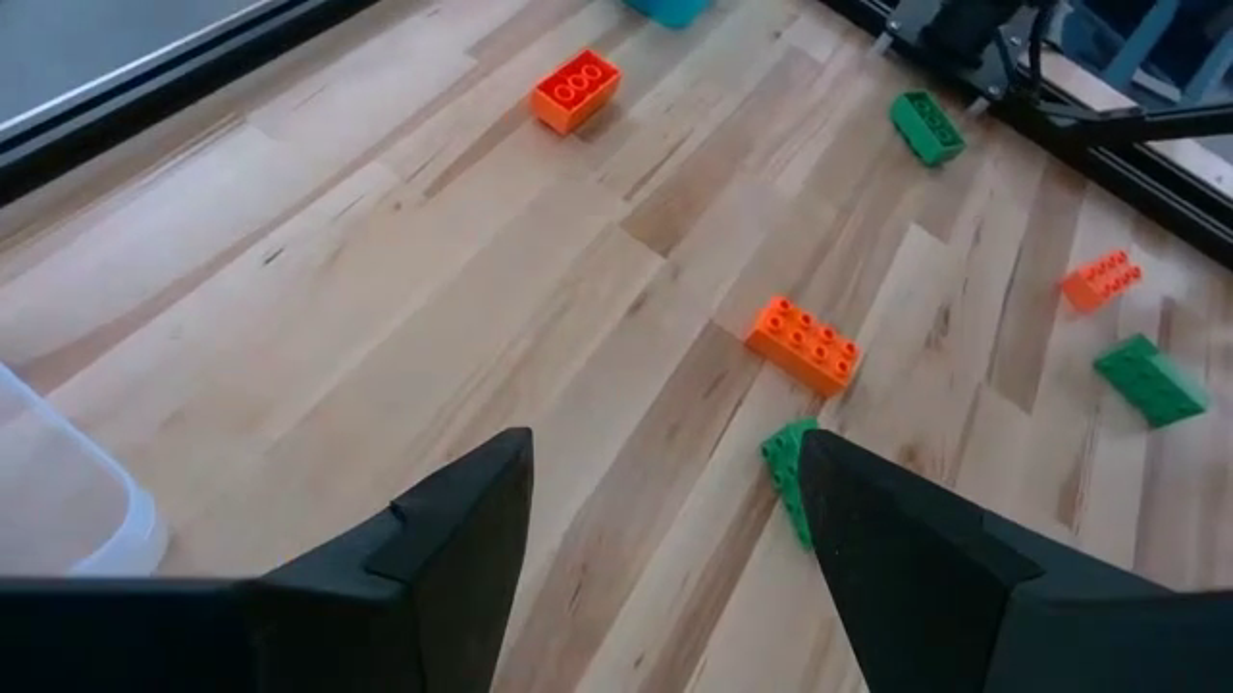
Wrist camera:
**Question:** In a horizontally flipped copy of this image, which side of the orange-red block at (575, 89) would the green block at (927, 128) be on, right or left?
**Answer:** left

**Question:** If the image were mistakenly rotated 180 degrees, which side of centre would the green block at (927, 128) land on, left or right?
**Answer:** left

